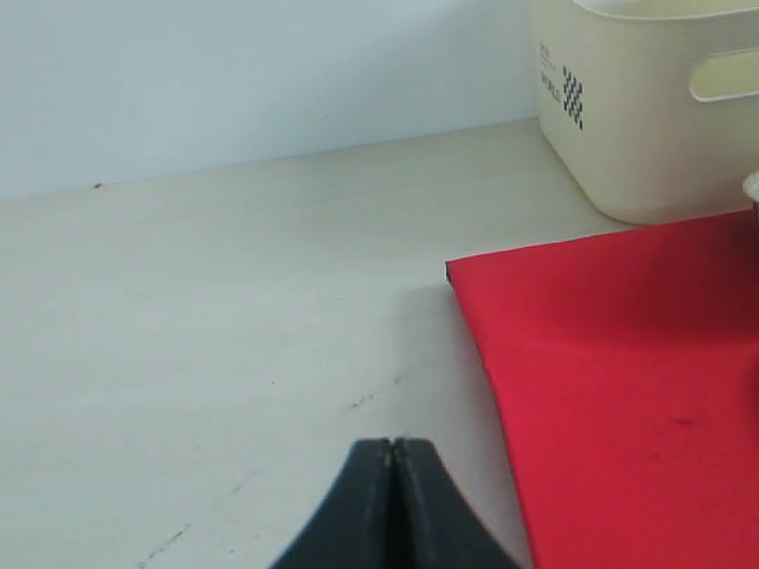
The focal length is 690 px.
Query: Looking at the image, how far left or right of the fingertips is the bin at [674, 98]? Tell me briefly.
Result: Measured left/right from the fingertips, the bin at [674, 98] sits 6.6 in to the right.
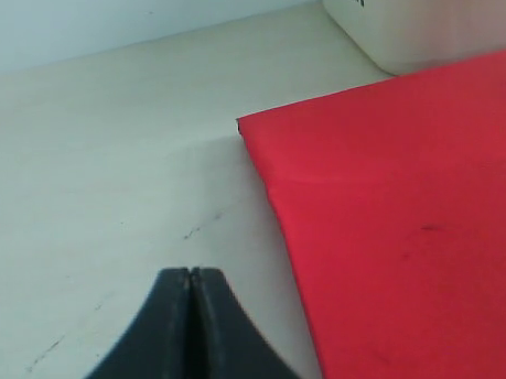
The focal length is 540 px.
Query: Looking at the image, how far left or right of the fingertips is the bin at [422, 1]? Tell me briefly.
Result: Measured left/right from the fingertips, the bin at [422, 1] sits 7.1 in to the right.
